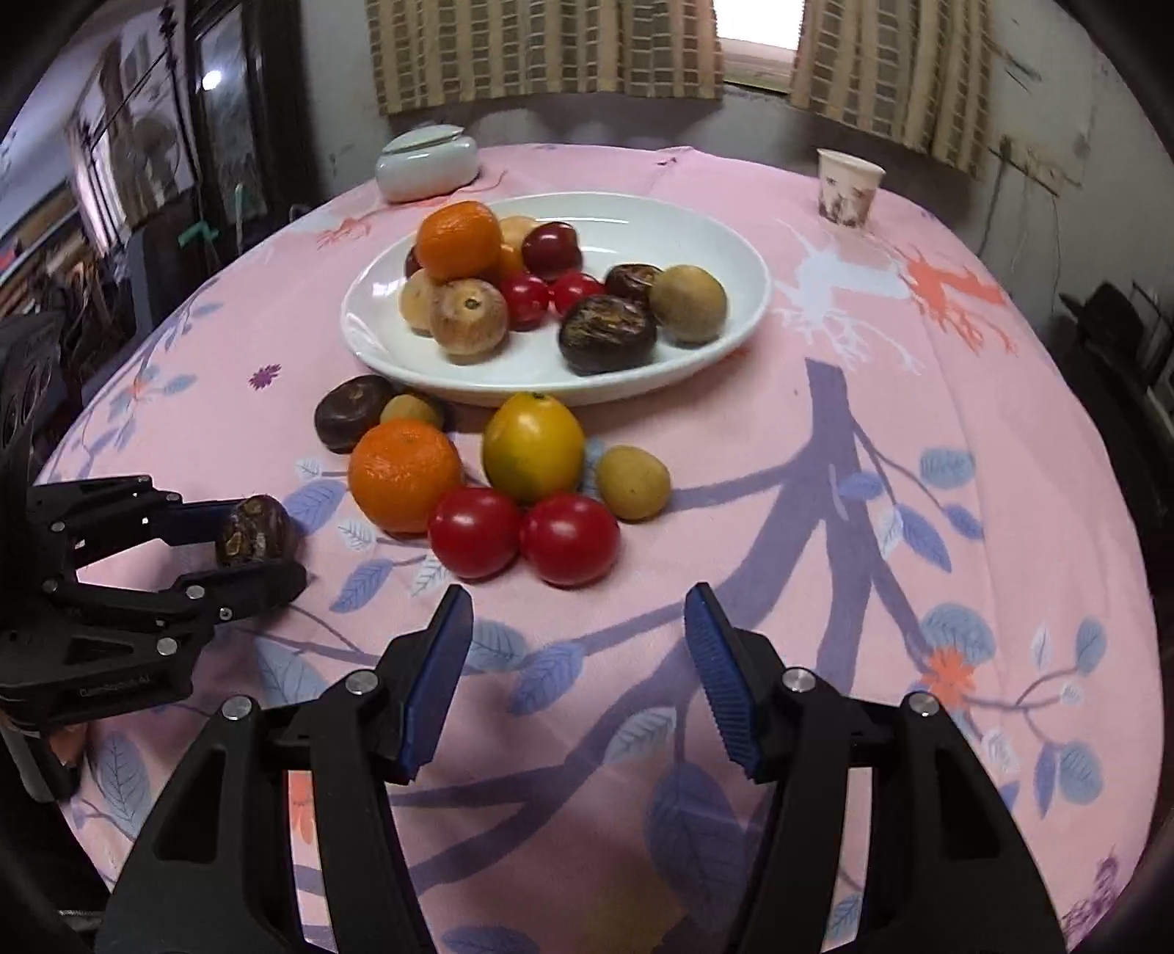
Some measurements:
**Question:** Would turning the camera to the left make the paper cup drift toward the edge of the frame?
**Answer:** yes

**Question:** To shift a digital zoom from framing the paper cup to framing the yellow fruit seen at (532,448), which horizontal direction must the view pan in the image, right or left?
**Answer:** left

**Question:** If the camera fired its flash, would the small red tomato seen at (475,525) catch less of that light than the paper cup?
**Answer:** no

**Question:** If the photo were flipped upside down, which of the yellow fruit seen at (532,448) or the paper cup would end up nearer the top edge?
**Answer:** the yellow fruit

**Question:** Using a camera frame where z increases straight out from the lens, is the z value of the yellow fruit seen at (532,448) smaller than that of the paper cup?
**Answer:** yes

